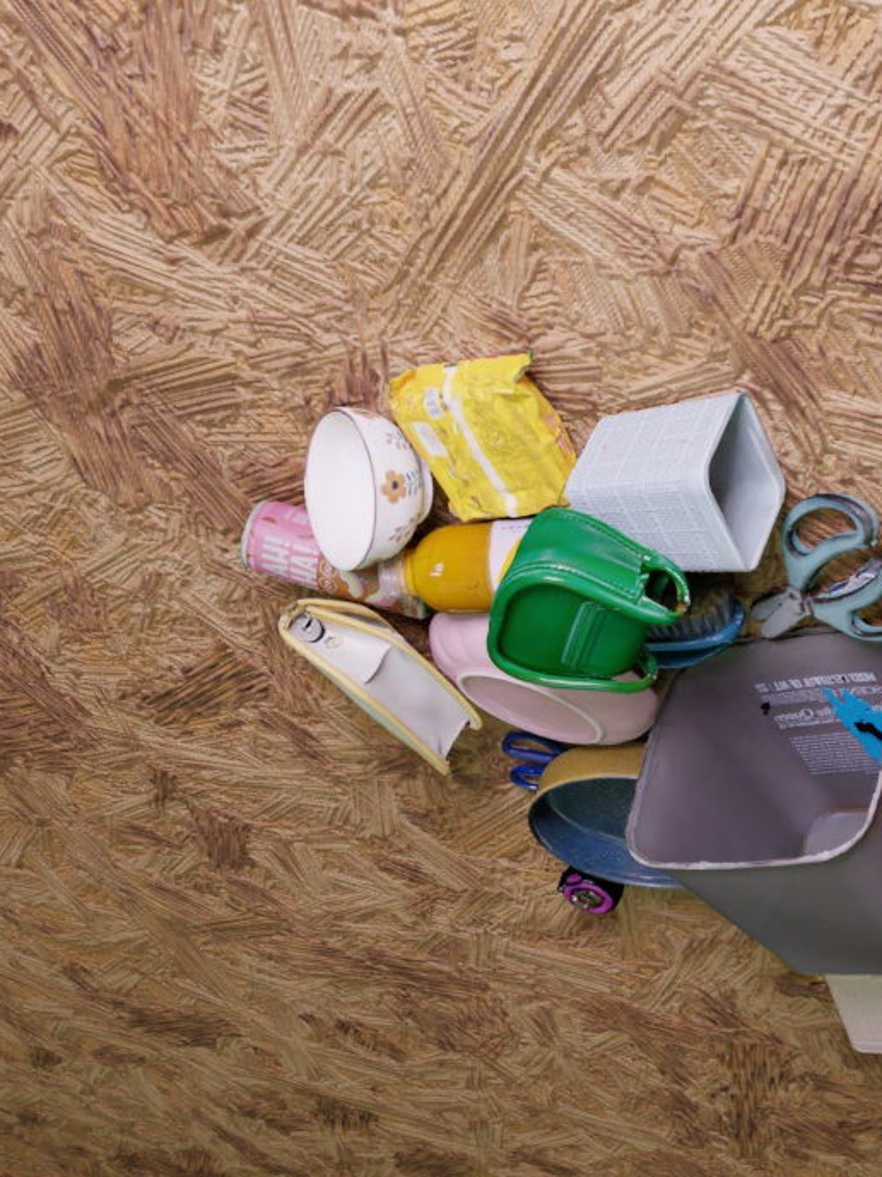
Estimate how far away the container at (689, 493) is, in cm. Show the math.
Edge pixels: (564, 486), (785, 484)
Physical size ≈ 14.4 cm
Size in the image = √((785 - 564)² + (486 - 484)²) = 221 px
Focal length ≈ 1570 px
Depth = focal length · physical size / size in the image = 1570 · 14.4 / 221 = 102.3 cm
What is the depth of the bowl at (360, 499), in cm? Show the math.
Edge pixels: (355, 407), (355, 570)
Physical size ≈ 11.5 cm
Size in the image = 570 - 407 = 163 px
Depth = focal length · physical size / size in the image = 1570 · 11.5 / 163 = 110.8 cm
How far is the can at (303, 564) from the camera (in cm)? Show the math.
Edge pixels: (240, 543), (424, 603)
Physical size ≈ 14.8 cm
Size in the image = √((424 - 240)² + (603 - 543)²) = 194 px
Depth = focal length · physical size / size in the image = 1570 · 14.8 / 194 = 119.8 cm
